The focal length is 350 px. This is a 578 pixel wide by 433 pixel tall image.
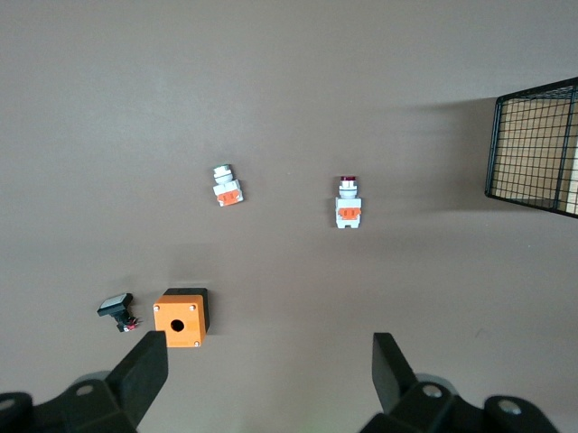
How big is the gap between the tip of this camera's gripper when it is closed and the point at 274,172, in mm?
431

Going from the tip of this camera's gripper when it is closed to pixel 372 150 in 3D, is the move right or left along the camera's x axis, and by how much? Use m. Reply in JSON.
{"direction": "right", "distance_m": 0.140}

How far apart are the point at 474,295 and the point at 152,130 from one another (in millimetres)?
614

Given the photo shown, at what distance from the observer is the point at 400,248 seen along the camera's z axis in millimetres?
597

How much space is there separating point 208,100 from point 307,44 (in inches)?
6.90

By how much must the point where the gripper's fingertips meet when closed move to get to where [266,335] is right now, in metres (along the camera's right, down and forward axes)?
(-0.035, 0.145, 0.467)

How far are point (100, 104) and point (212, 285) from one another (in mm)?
346

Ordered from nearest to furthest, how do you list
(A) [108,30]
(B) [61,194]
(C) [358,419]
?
1. (A) [108,30]
2. (B) [61,194]
3. (C) [358,419]

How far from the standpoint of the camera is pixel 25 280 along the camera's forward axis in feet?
1.996

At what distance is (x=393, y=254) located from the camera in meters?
0.599

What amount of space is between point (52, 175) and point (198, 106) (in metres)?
0.268

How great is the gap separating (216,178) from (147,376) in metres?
0.441

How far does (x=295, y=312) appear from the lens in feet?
2.041

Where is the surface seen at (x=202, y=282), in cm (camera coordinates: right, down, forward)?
(-15.6, 10.9, 61.1)

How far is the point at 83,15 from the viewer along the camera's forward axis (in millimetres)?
522

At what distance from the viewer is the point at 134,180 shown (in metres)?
0.574

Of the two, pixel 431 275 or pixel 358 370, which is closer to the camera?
pixel 431 275

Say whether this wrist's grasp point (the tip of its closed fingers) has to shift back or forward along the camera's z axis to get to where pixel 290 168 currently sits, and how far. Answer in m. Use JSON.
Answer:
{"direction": "forward", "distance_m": 0.406}

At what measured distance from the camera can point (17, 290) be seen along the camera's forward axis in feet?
2.008

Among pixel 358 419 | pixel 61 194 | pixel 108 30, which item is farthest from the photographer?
pixel 358 419

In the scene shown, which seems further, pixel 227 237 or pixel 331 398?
pixel 331 398

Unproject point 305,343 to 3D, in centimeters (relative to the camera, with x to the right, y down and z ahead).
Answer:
(2.5, 22.3, 63.5)

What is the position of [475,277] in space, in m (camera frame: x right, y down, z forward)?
(0.320, 0.099, 0.607)

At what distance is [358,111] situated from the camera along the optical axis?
551 mm

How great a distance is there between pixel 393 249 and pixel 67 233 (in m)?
0.556

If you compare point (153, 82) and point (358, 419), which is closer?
point (153, 82)

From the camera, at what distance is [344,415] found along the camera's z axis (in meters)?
0.665
